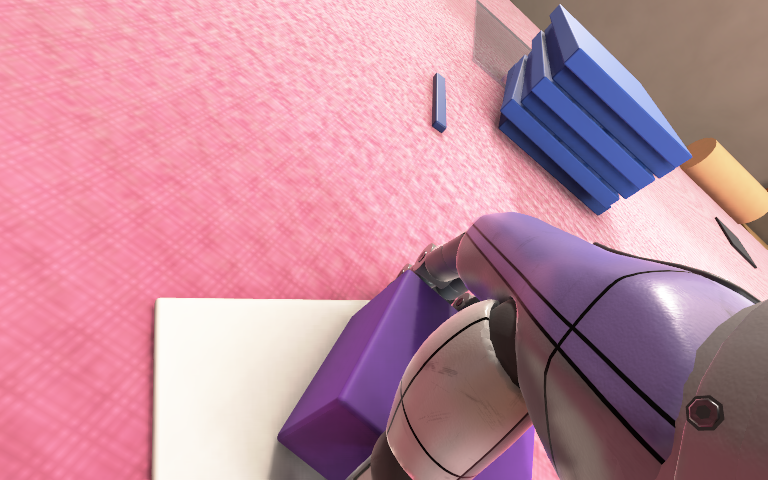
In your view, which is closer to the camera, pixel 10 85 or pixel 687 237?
pixel 10 85

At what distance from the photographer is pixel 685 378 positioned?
5.1 centimetres

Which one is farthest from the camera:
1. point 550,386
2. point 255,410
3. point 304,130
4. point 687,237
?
point 687,237

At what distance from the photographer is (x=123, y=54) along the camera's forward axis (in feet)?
0.72

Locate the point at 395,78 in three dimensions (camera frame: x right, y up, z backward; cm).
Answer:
(1.3, 17.7, -42.8)

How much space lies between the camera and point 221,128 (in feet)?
0.76

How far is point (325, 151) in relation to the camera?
27.7cm

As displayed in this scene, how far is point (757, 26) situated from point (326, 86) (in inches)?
91.39

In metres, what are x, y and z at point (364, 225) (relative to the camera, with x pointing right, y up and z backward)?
(-0.013, 0.009, -0.255)

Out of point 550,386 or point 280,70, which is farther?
point 280,70

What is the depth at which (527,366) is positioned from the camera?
0.238 feet

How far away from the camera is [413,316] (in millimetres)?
154

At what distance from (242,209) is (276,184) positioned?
32 mm

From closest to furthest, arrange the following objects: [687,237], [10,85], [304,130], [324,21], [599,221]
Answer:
[10,85]
[304,130]
[324,21]
[599,221]
[687,237]

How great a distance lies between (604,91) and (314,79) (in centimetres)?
34.3

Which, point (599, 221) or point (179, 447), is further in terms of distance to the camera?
point (599, 221)

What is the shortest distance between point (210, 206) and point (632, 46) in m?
2.31

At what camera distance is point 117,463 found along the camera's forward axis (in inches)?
4.78

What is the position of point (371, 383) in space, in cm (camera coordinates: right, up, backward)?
(-0.4, -4.6, -12.6)

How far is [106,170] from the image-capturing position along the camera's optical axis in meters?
0.17

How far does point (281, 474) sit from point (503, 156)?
433 mm

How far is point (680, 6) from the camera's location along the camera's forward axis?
1.75 meters

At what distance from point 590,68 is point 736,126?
2158 millimetres
